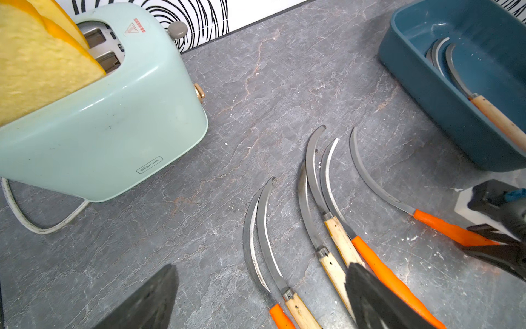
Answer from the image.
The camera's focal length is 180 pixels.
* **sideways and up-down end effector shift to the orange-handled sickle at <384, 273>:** Right by 17.7 cm, down by 16.0 cm
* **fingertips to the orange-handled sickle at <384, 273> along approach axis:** 10.8 cm
